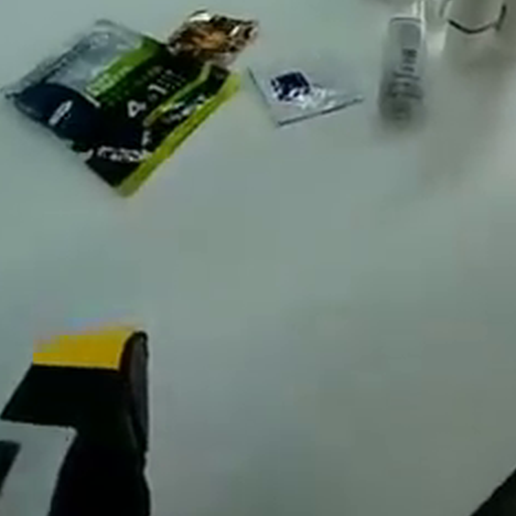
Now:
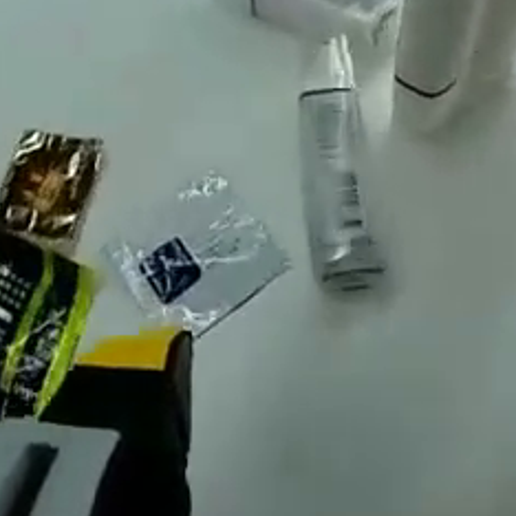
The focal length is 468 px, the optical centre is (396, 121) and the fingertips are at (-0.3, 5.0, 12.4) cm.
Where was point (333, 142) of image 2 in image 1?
[404, 40]
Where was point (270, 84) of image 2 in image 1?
[370, 23]
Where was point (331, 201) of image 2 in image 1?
[396, 61]
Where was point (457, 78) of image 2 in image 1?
[488, 25]
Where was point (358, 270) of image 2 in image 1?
[405, 94]
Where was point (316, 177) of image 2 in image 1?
[390, 58]
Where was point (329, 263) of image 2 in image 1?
[390, 91]
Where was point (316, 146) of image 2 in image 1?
[393, 44]
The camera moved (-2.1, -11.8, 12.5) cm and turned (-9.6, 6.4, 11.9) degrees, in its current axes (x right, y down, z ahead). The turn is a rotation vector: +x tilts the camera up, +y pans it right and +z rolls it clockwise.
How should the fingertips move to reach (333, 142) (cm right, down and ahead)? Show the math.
In image 1: (404, 40)
Lens distortion: small
Without the rotation = (404, 40) rotated by (9.6, -6.4, -11.9) degrees = (325, -39)
Shift in y = -39 - 142 = -181 px
Pixels from centre = -39 - 121 = -160 px
Depth = (focal length × move down - pixels from centre × move ahead) / shift = (468 × (-11.8) - (-160) × 12.5) / (-181) = (-5522.4 - (-2000)) / (-181) = -3522.4 / (-181) = 19.5 cm
Right of the camera = (x - centre x) × depth / focal length = (333 - 396) × 19.5 / 468 = -2.6 cm
Down from the camera = (y - centre y) × depth / focal length = (142 - 121) × 19.5 / 468 = 0.9 cm
Offset = (right, down, depth) - fingertips = (-2.6, 0.9, 19.5) - (-0.3, 5.0, 12.4) = (-2.3, -4.1, 7.1) cm
Between the fingers? no
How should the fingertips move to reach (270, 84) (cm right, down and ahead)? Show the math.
In image 1: (370, 23)
Lens distortion: small
Without the rotation = (370, 23) rotated by (9.6, -6.4, -11.9) degrees = (285, -51)
Shift in y = -51 - 84 = -135 px
Pixels from centre = -51 - 121 = -172 px
Depth = (focal length × move down - pixels from centre × move ahead) / shift = (468 × (-11.8) - (-172) × 12.5) / (-135) = (-5522.4 - (-2150)) / (-135) = -3372.4 / (-135) = 25.0 cm
Right of the camera ≈ -6.9 cm
Down from the camera ≈ -2.0 cm
Offset = (right, down, depth) - fingertips = (-6.9, -2.0, 25.0) - (-0.3, 5.0, 12.4) = (-6.6, -7.0, 12.6) cm
Between the fingers? no
